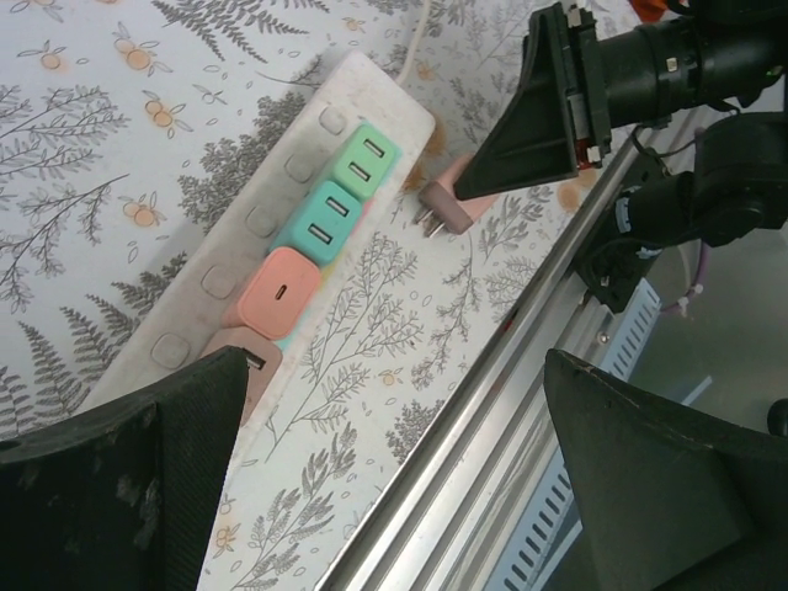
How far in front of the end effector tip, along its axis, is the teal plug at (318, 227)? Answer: 9.2 centimetres
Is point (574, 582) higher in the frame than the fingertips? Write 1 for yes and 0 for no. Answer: 0
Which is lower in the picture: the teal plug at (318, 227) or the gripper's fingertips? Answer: the gripper's fingertips
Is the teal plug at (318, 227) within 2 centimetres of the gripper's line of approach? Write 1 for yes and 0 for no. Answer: 0
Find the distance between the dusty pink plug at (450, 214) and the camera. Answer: 33.7 centimetres
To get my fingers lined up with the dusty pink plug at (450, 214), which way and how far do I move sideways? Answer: 3.9 centimetres right
